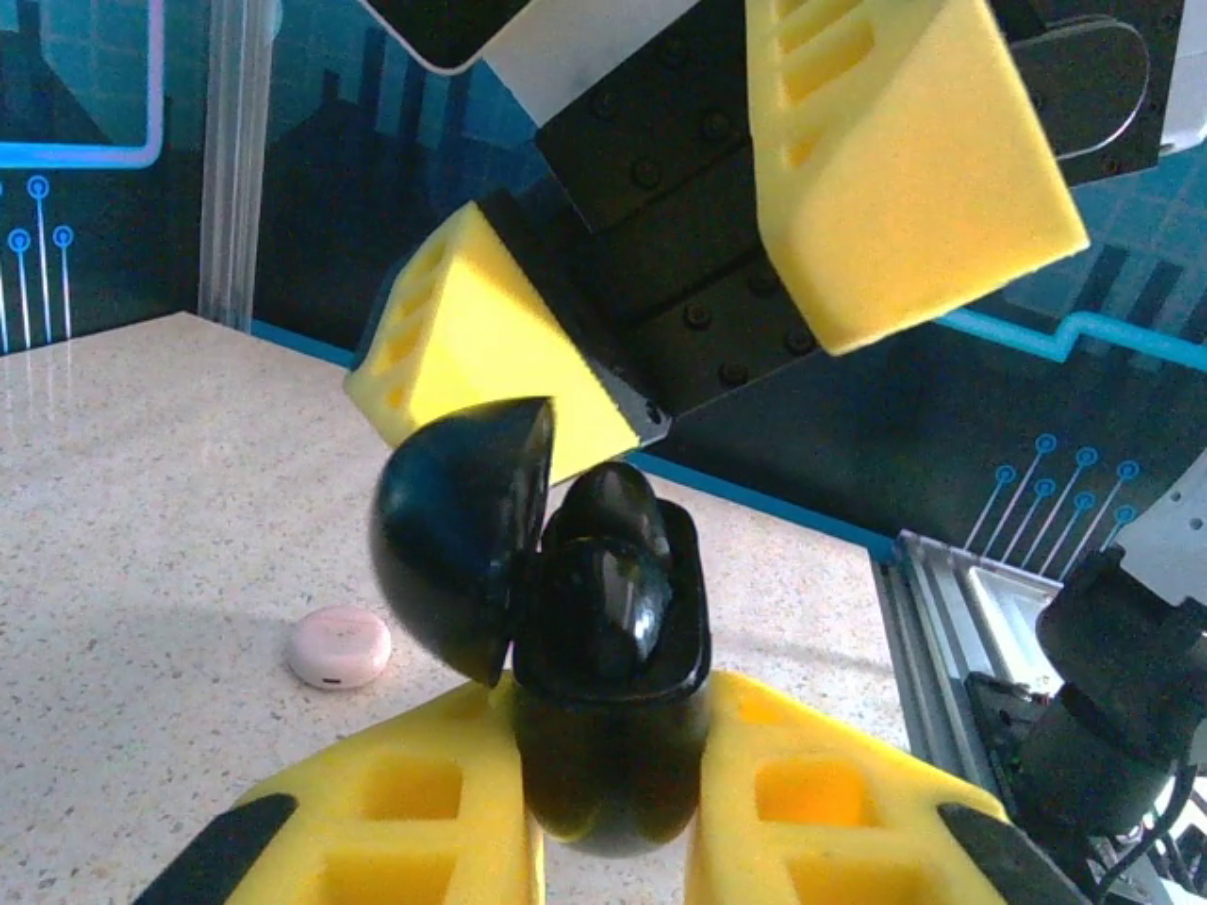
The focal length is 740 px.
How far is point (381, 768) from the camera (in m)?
0.066
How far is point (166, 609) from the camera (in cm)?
37.6
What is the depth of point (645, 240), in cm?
15.2
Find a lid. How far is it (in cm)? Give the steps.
Position in the image: (462, 489)
Edge pixels: (373, 511), (535, 545)
Apparent size = √((535 − 373)² + (545 − 511)²) = 166 px
Physical size ≈ 1.6 cm
Depth = focal length × physical size ÷ apparent size = 740 × 1.6 ÷ 166 = 7.1 cm
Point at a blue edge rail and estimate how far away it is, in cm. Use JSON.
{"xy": [877, 545], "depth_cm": 69.6}
